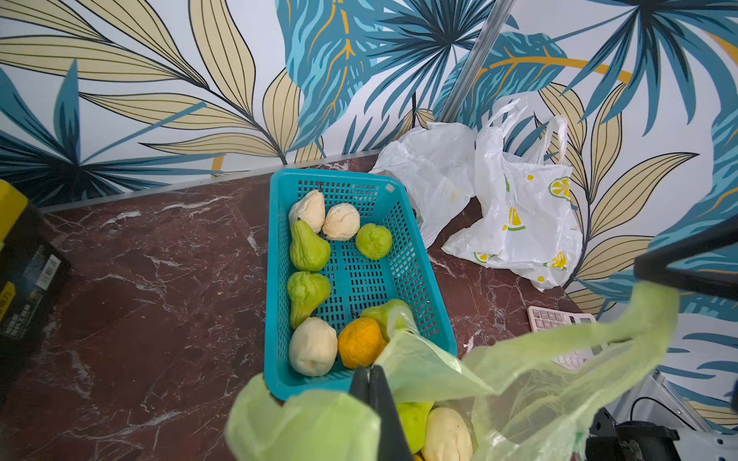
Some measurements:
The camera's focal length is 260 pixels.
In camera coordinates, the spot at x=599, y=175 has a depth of 57.8 centimetres.
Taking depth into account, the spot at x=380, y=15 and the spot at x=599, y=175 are 57.5 centimetres apart.
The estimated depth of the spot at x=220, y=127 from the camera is 51.0 centimetres.
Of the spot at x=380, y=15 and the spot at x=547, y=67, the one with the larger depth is the spot at x=547, y=67.
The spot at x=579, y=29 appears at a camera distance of 54.7 centimetres.
